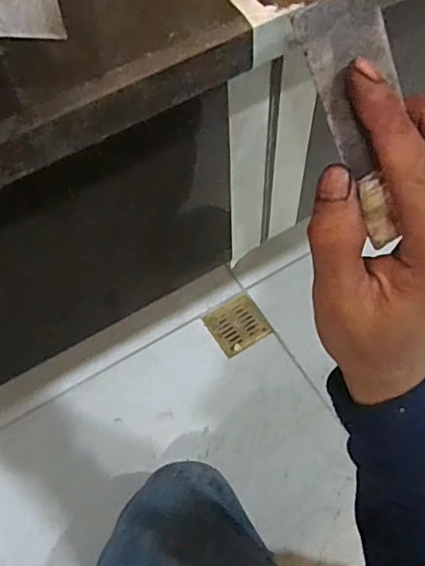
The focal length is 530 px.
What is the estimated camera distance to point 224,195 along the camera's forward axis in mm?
327

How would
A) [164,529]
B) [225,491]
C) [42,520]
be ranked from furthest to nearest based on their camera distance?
[42,520] → [225,491] → [164,529]

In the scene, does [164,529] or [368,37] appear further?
[164,529]

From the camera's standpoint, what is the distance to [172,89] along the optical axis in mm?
216

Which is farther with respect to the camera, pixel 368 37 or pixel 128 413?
pixel 128 413

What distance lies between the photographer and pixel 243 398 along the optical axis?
96.0 cm

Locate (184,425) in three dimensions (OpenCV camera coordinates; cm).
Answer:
(-5.0, 25.9, 94.8)

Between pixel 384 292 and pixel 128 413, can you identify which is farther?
pixel 128 413

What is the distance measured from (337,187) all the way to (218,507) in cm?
51.7

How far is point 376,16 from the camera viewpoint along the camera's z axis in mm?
216

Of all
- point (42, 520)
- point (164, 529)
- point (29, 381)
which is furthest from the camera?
point (29, 381)

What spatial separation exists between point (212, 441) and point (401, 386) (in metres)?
0.710

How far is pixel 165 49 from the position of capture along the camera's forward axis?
20.9cm

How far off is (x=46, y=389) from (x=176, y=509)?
43.2cm

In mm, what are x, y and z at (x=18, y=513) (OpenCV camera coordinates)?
(-328, 392, 889)

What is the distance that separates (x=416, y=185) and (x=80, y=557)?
2.835 feet

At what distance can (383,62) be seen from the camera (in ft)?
0.724

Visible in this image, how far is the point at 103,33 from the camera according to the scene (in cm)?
21.4

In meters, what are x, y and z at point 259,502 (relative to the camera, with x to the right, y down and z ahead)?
(0.082, 0.378, 0.883)

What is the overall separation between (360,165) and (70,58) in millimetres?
121

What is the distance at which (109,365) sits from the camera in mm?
1009

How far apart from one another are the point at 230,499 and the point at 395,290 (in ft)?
1.683

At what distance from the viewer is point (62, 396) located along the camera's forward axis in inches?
38.08
